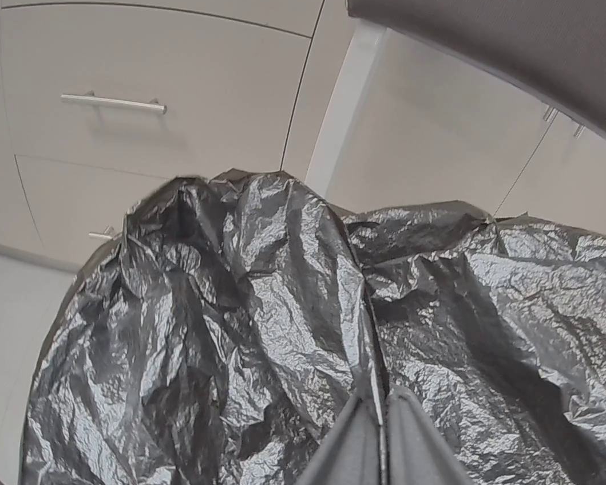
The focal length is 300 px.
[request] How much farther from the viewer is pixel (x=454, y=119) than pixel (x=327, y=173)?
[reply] 70mm
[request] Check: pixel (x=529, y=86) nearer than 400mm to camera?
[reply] yes
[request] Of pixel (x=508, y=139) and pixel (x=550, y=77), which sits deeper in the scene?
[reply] pixel (x=508, y=139)
